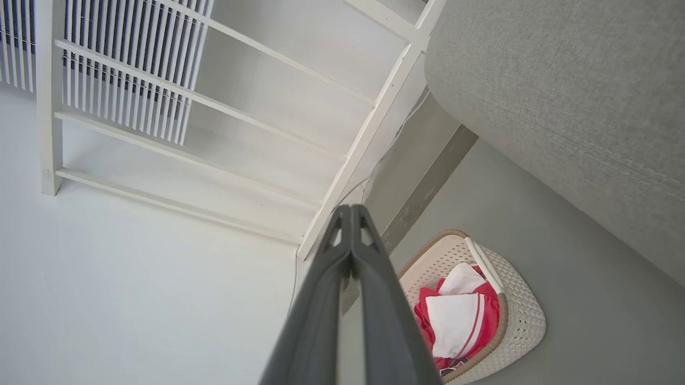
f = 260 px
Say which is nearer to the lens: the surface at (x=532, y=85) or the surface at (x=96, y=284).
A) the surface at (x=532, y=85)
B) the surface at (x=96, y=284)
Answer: A
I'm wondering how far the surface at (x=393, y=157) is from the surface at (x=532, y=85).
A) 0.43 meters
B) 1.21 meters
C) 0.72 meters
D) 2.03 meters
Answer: C
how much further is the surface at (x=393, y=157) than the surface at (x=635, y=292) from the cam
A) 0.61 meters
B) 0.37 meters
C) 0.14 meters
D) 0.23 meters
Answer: A
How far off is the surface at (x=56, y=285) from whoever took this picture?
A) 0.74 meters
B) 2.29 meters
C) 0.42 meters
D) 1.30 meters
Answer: A
